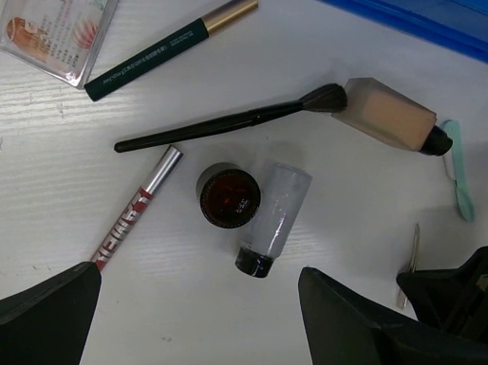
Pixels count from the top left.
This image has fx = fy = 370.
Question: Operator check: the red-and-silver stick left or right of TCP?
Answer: Left.

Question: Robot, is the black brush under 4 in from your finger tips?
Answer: No.

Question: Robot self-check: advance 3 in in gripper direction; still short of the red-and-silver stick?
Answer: Yes.

